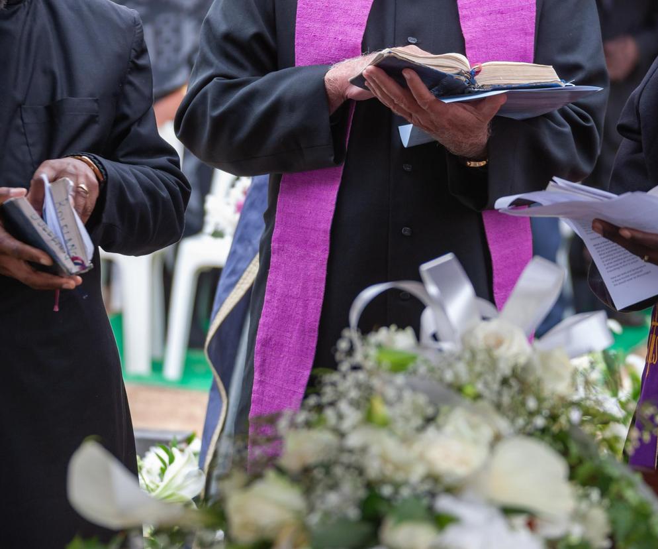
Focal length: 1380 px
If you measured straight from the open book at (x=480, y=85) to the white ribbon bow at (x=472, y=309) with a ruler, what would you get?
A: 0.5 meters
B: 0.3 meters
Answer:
A
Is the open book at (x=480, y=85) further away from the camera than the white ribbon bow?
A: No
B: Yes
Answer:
B
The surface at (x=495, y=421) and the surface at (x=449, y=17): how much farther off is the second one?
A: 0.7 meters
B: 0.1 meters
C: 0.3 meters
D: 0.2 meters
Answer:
A
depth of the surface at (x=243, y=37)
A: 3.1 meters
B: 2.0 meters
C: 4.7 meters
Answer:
B
